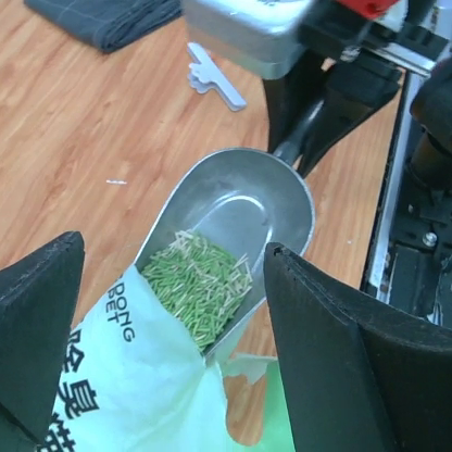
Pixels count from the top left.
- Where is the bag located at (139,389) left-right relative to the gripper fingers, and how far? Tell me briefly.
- Roughly 0.018 metres to the left for the bag.
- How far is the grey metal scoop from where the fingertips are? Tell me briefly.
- Estimated at 0.137 metres.
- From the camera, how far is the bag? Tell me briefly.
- 0.236 metres.
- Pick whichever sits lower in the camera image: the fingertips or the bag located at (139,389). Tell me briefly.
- In the camera image, the bag located at (139,389) appears lower than the fingertips.
